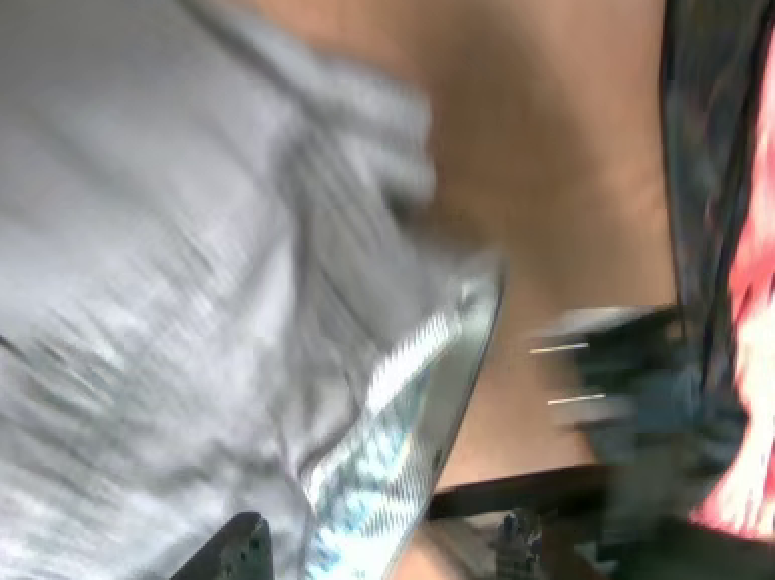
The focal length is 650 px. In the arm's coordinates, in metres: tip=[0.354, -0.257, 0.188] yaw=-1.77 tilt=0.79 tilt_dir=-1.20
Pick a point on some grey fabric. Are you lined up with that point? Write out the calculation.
Grey fabric: at (89, 279)
Going straight down, the gripper lands at: (46, 375)
Offset right in the picture ≈ 0.015 m
Offset up in the picture ≈ 0.036 m
Picture right, in the arm's axes = (cos(yaw), sin(yaw)) = (cos(-1.77), sin(-1.77)) = (-0.198, -0.980)
Picture up, in the arm's axes = (-sin(yaw), cos(yaw)) = (0.980, -0.198)
Move = offset right * picture right + offset up * picture up = 0.015 * (-0.198, -0.980) + 0.036 * (0.980, -0.198) = (0.032, -0.022) m
New position = tip + move = (0.354, -0.257) + (0.032, -0.022) = (0.386, -0.279) m
Distance to move = sqrt(0.032^2 + (-0.022)^2) = 0.039 m
Lined up (within 0.02 m)? 0.039 >= 0.02, so no
